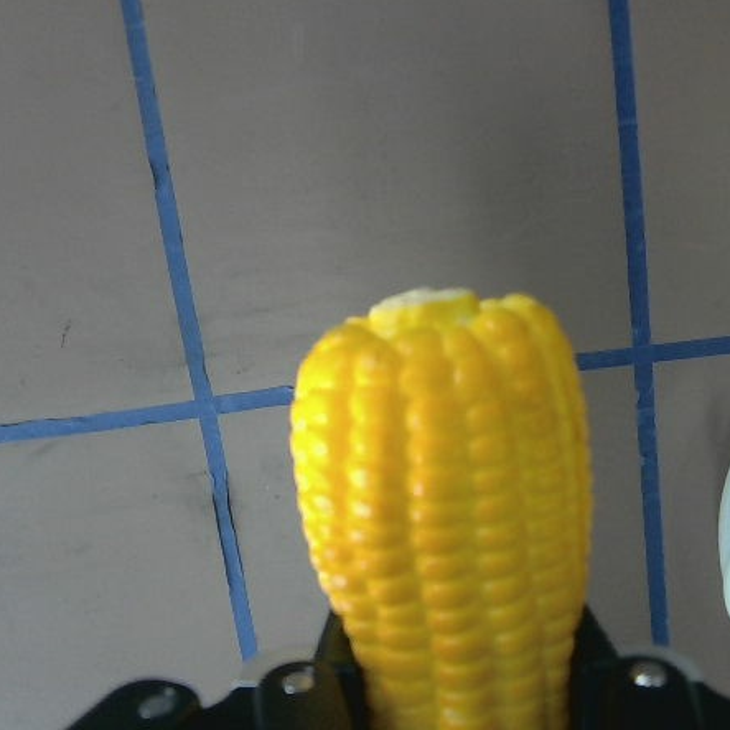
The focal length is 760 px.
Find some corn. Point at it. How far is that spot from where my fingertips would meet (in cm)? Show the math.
Where the fingertips would meet: at (450, 611), depth ≈ 16.0 cm
Corn: at (444, 481), depth ≈ 10.8 cm
Forward = object depth − fingertip depth = 10.8 − 16.0 = -5.2 cm
Right of the fingertips ≈ -0.5 cm
Down from the fingertips ≈ -3.7 cm
Straight-line distance = √(forward² + right² + down²) = √((-5.2)² + (-0.5)² + (-3.7)²) = 6.4 cm
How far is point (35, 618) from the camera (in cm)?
45.5
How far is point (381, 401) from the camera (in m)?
0.108
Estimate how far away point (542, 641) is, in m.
0.118
